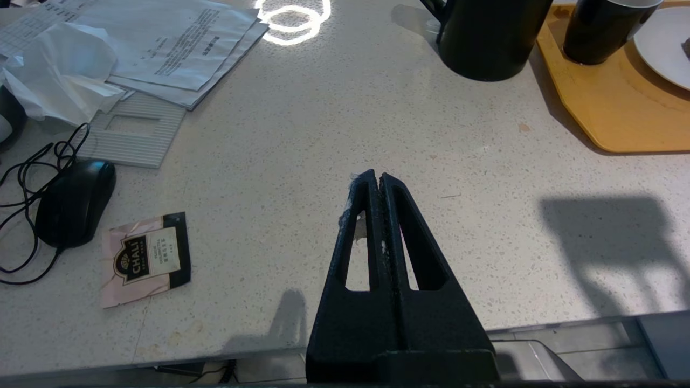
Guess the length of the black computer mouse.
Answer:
about 4.2 inches
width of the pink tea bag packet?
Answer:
about 3.6 inches
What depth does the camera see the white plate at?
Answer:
about 20.5 inches
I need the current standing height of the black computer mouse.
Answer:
about 1.1 inches
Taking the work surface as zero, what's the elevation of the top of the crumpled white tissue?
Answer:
about 2.3 inches
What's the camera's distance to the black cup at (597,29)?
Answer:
about 18.4 inches
